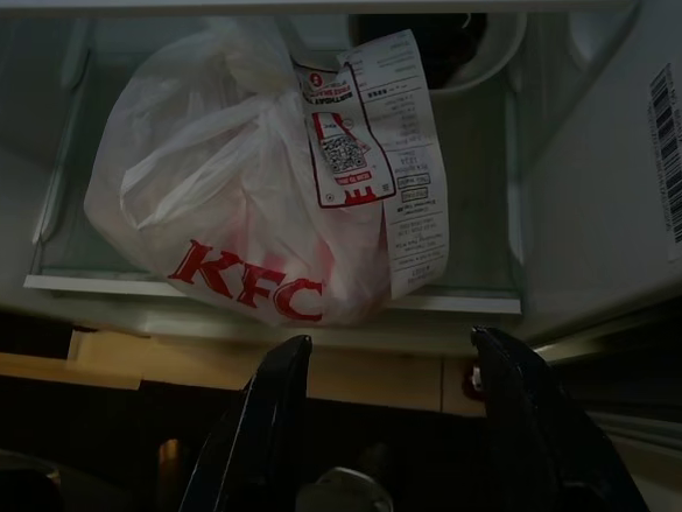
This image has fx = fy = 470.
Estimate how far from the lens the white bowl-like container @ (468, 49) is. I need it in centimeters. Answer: About 40.0 centimetres.
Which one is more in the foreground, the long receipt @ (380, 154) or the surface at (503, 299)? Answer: The long receipt @ (380, 154).
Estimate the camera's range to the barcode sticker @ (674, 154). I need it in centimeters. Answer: About 17.1 centimetres.
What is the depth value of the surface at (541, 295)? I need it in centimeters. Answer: About 34.9 centimetres.
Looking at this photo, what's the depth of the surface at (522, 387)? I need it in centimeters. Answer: About 8.2 centimetres.
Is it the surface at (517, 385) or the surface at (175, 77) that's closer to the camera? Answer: The surface at (517, 385).
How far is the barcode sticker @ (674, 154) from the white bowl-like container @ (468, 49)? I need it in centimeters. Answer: About 26.9 centimetres.
